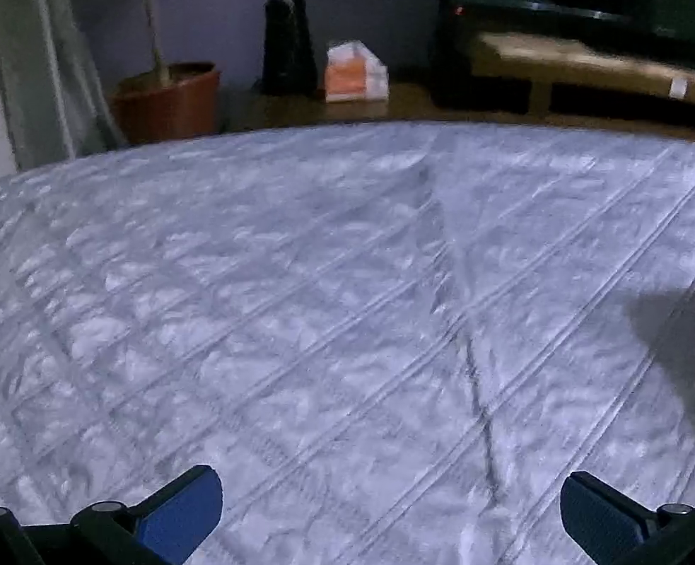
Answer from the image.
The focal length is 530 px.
> Is pixel [659, 59] or is the grey quilted bed cover at [255, 317] the farther one from the camera?
pixel [659, 59]
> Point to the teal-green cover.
teal-green cover not found
> Say the depth of pixel [341, 230]. Answer in mm. Spell it out.
three hundred ninety-nine millimetres
> Find a low wooden bench and give the pixel.
[623, 70]
> I need the actual distance from pixel [360, 382] to pixel [452, 312], not the on-screen one. Answer in mm. Spell it out.
seventy-eight millimetres
